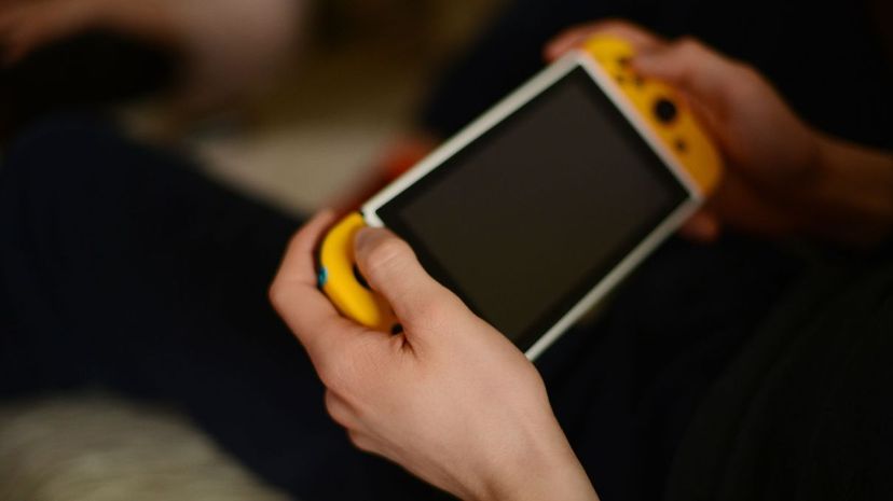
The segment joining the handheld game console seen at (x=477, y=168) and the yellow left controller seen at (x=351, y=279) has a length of 97 millimeters.
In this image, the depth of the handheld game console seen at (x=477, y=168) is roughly 462 millimeters.
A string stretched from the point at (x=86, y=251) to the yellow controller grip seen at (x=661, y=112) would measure 336 millimeters.
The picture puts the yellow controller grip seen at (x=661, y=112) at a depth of 504 millimeters.
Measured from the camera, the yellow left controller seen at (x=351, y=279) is 412 millimeters away.
